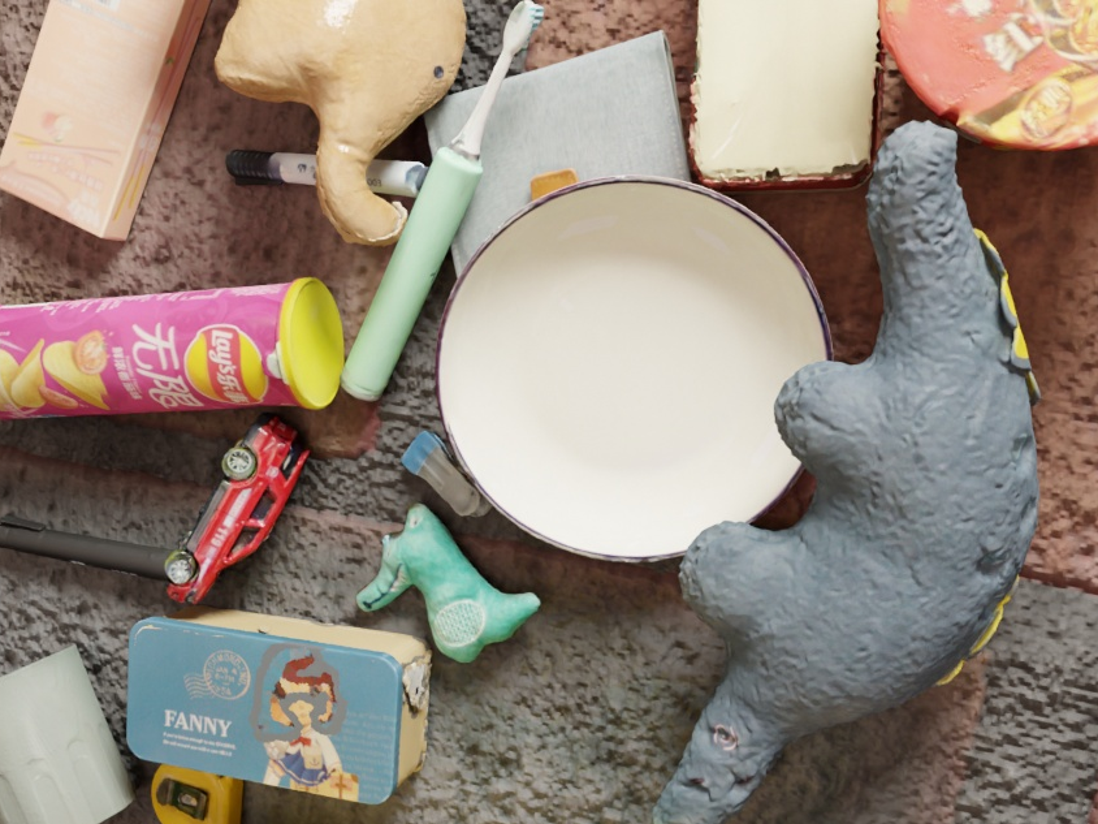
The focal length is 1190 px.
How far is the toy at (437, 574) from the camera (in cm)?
66.3
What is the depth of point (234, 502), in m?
0.661
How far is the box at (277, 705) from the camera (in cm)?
68.6
